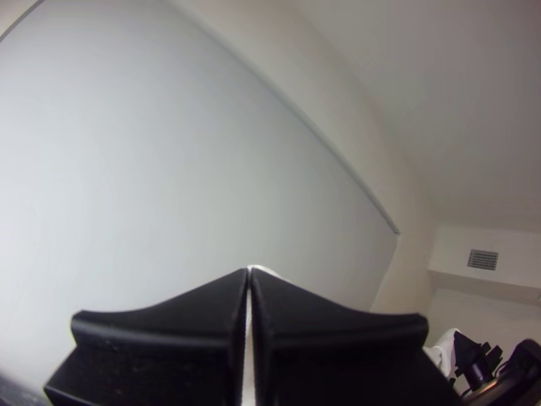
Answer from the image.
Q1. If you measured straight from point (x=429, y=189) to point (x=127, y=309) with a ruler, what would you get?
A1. roughly 1.523 m

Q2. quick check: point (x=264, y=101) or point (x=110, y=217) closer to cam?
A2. point (x=110, y=217)

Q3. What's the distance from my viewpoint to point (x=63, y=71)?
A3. roughly 0.461 m

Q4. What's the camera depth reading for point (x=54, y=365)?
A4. roughly 0.427 m

